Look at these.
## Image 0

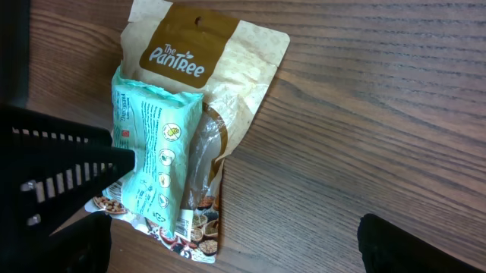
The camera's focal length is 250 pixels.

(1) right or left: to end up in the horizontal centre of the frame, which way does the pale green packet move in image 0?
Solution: right
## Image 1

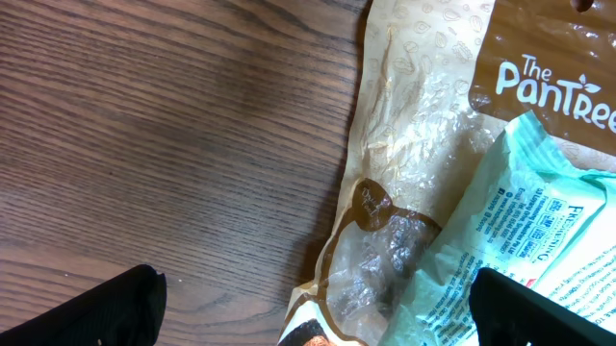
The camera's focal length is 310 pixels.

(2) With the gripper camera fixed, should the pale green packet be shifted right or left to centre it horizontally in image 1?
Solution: left
